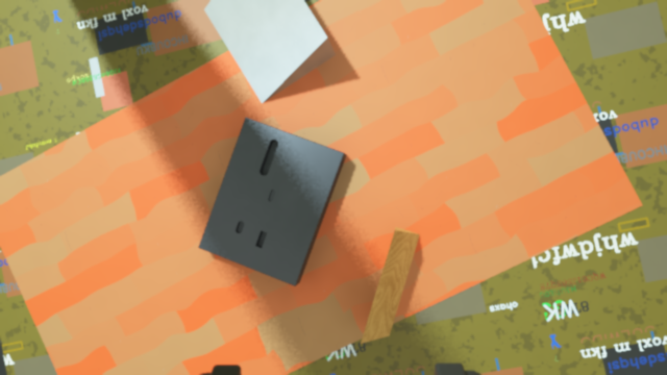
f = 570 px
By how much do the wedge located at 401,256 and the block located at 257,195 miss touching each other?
6.5 cm
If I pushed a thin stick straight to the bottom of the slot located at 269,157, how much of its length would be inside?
1.0 cm
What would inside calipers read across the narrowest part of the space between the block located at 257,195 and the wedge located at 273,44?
1.8 cm
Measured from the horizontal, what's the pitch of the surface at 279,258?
0°
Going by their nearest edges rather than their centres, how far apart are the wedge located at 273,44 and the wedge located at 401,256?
16.3 cm
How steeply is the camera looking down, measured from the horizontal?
83°
